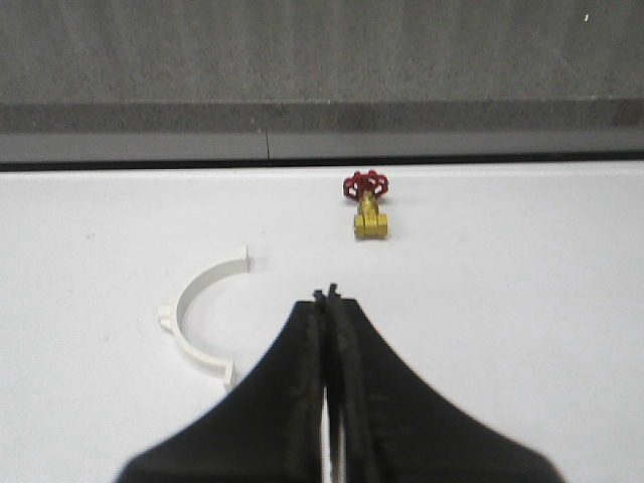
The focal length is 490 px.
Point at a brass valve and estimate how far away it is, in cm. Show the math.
Position in the image: (363, 188)
Endpoints: (366, 174), (366, 237)
Size in the image = 237 - 174 = 63 px
True size ~ 7.1 cm
Depth = focal length * true size / size in the image = 490 * 7.1 / 63 = 55.2 cm
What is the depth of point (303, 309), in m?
0.122
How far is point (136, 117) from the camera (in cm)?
56.7
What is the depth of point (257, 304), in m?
0.464
